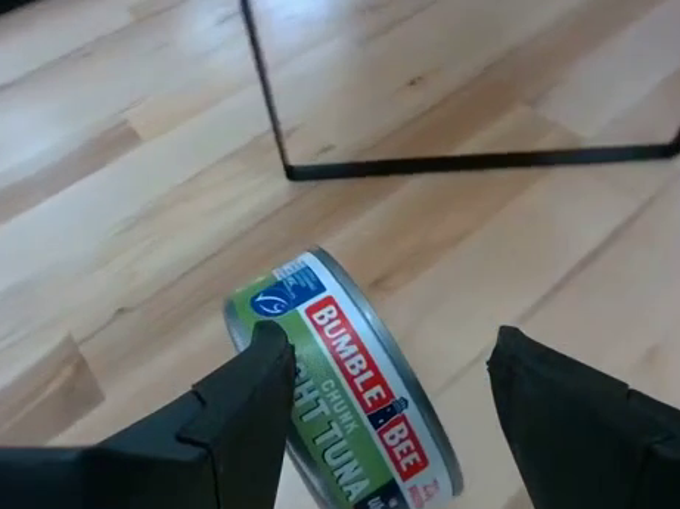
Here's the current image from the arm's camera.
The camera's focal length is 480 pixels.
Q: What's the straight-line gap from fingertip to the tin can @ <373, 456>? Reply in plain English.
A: Close to 2.2 centimetres.
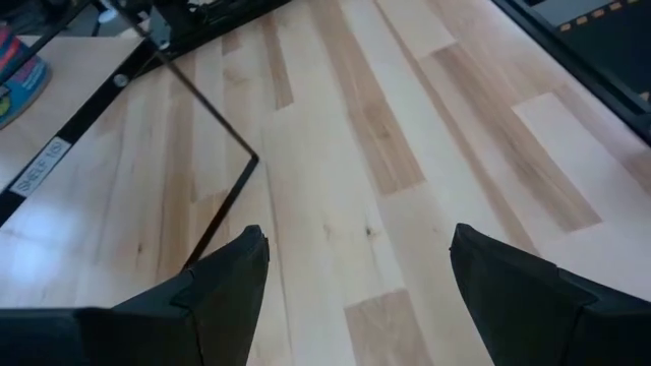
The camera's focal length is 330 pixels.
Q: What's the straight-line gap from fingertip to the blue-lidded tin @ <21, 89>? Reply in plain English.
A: Close to 25.3 centimetres.
